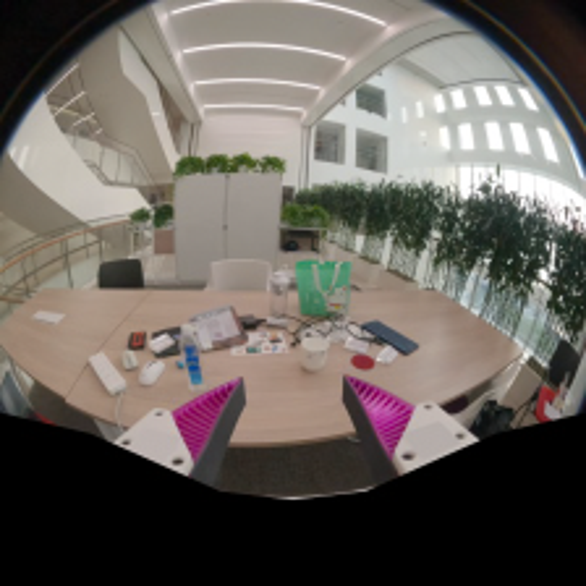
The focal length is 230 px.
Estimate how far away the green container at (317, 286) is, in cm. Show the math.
Actual size ~ 23.7 cm
Edge pixels: (299, 289), (349, 289)
Size in the image = 349 - 299 = 50 px
Distance from the camera = focal length * actual size / size in the image = 230 * 23.7 / 50 = 109.0 cm
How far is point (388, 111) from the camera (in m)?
4.76
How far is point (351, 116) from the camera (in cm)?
579.8
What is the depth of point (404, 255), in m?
3.24
